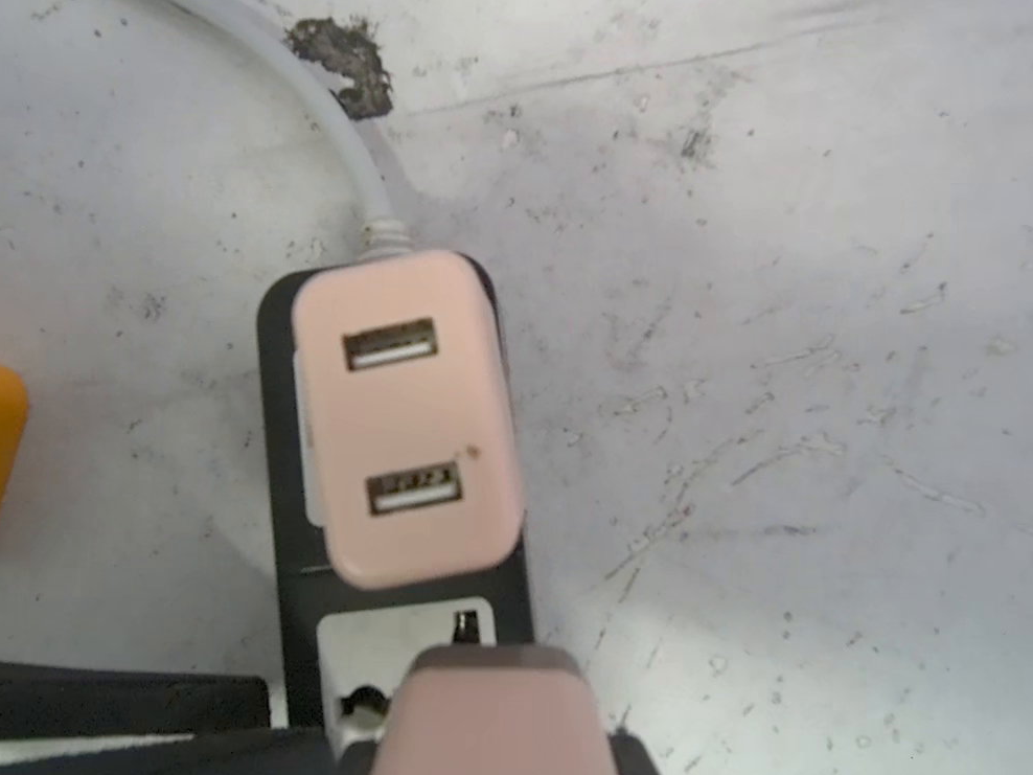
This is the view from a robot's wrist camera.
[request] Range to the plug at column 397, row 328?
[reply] 9.5cm.
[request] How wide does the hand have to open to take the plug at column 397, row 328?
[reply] 2.6cm.
